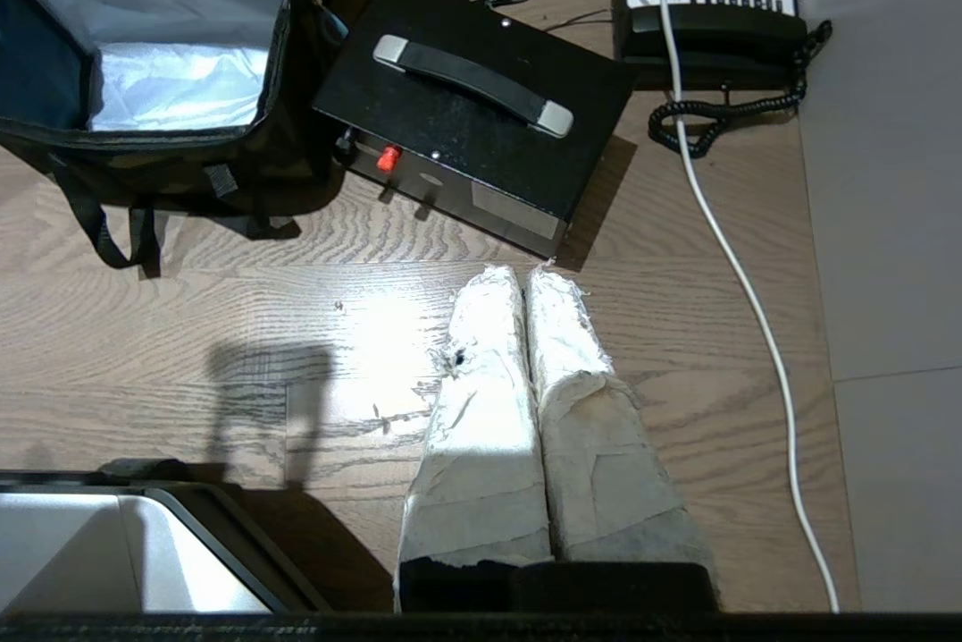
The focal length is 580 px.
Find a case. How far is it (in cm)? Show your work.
Position in the image: (477, 133)
Endpoints: (342, 48), (595, 167)
Size in pixels = sqrt((595 - 342)**2 + (167 - 48)**2) = 280 px
Actual size ~ 27.4 cm
Distance = focal length * actual size / size in pixels = 580 * 27.4 / 280 = 56.8 cm
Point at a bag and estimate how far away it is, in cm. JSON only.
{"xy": [164, 168], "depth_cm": 56.9}
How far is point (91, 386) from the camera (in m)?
0.66
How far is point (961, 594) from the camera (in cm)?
47.7
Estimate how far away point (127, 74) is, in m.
0.72
